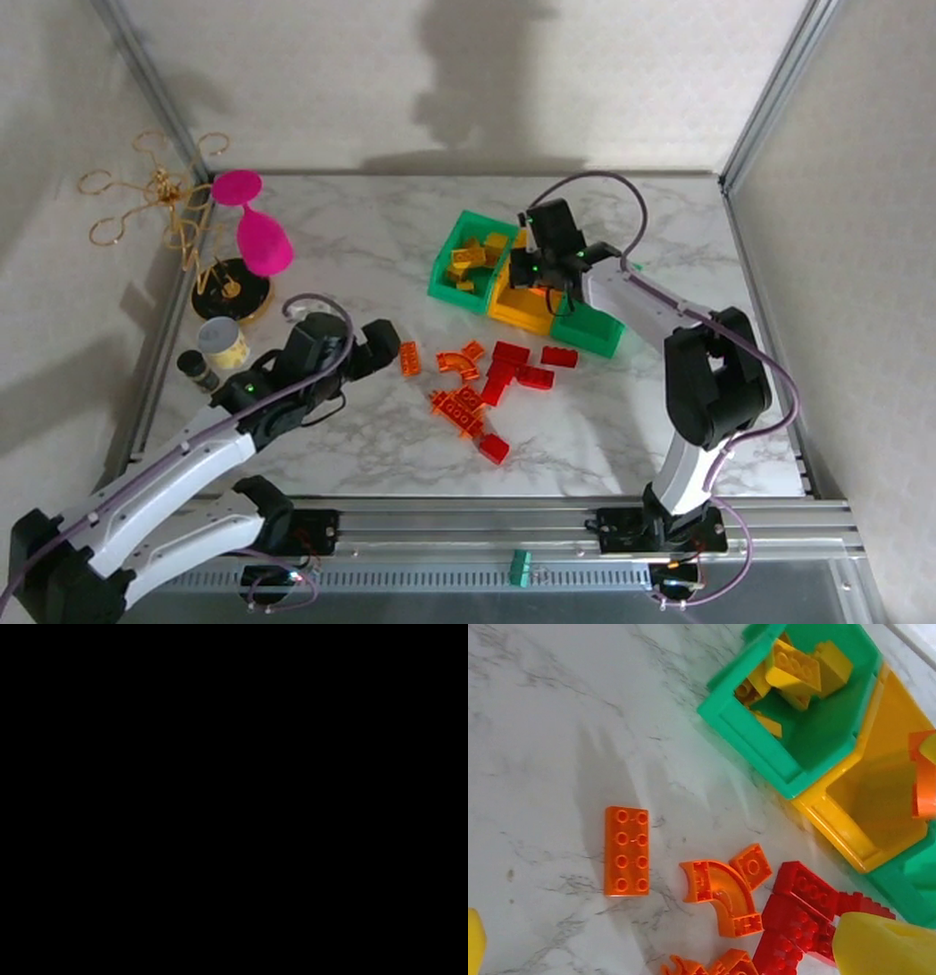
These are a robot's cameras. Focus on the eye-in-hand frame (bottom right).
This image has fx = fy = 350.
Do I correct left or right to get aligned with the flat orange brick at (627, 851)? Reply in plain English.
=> The answer is left.
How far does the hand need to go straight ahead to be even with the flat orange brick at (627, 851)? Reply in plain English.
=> 139 mm from the fingertips.
